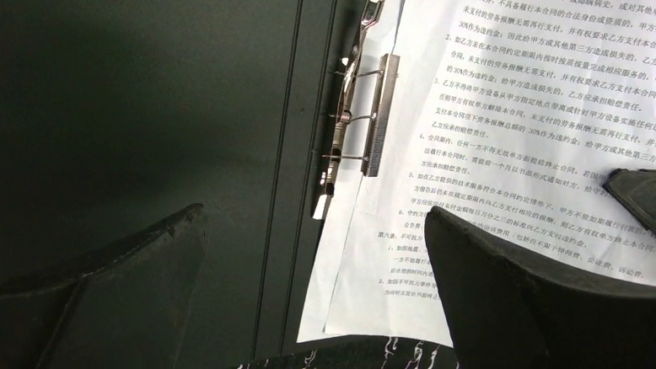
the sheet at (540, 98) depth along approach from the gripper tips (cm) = 9.4
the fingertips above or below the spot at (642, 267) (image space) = above
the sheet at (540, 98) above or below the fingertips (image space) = above
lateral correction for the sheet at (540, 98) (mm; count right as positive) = 137
